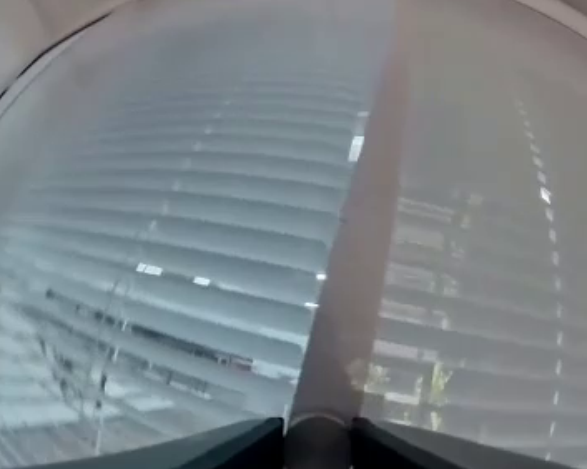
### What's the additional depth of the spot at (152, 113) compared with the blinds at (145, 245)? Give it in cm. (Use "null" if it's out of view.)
The spot at (152, 113) sits 10 centimeters further back.

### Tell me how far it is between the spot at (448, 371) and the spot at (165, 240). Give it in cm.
I get 22 centimeters.

